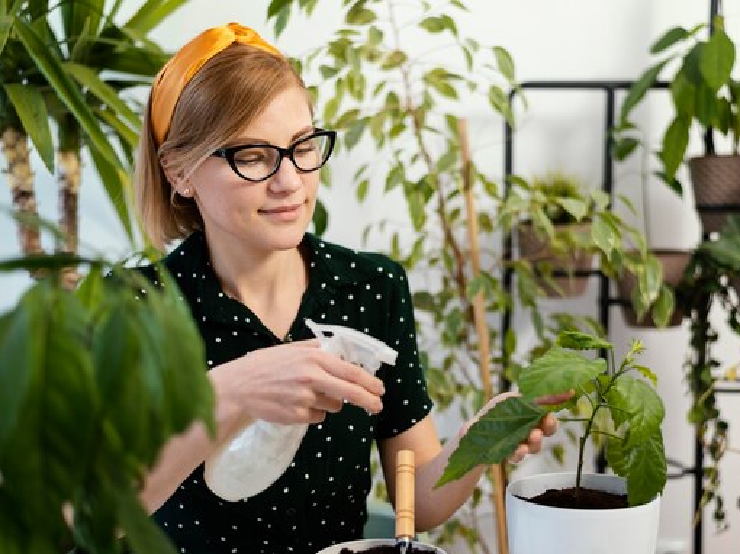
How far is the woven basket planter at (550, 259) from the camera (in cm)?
247.7
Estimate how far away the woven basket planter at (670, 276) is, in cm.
246.9
